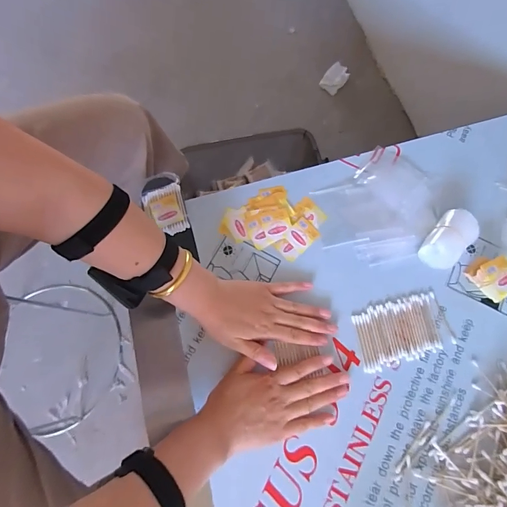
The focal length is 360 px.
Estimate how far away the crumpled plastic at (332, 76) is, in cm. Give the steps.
Endpoints: (345, 66), (325, 91)
True size ≈ 10.6 cm
Size in the image = √((345 − 325)² + (91 − 66)²) = 32 px
Distance = focal length × true size / size in the image = 360 × 10.6 / 32 = 119.2 cm
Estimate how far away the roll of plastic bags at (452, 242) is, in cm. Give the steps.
Endpoints: (471, 213), (428, 266)
True size ≈ 9.6 cm
Size in the image = √((471 − 428)² + (266 − 213)²) = 68 px
Distance = focal length × true size / size in the image = 360 × 9.6 / 68 = 50.8 cm
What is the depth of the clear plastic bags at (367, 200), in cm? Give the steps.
Endpoints: (309, 194), (433, 194)
True size ≈ 18.6 cm
Size in the image = 433 − 309 = 124 px
Distance = focal length × true size / size in the image = 360 × 18.6 / 124 = 54.0 cm
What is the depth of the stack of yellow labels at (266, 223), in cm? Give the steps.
Endpoints: (226, 210), (314, 241)
True size ≈ 13.9 cm
Size in the image = √((314 − 226)² + (241 − 210)²) = 93 px
Distance = focal length × true size / size in the image = 360 × 13.9 / 93 = 53.8 cm
